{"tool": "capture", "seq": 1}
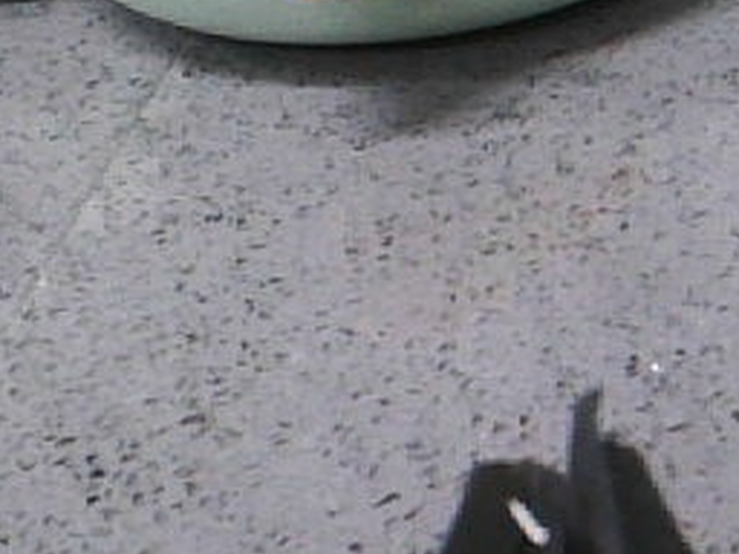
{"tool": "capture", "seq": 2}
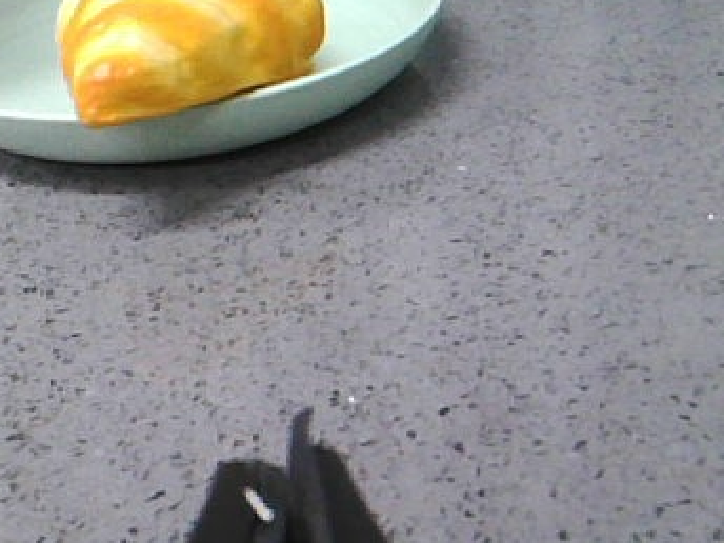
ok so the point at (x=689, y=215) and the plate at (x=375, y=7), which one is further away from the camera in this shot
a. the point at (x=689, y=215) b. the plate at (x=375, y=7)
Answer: b.
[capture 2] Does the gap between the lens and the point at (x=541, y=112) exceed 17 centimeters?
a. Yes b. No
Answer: a.
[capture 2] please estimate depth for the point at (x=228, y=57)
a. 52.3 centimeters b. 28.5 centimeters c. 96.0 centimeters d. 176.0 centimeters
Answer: b.
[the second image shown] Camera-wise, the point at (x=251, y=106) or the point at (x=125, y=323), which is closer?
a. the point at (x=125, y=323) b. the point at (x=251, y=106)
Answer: a.
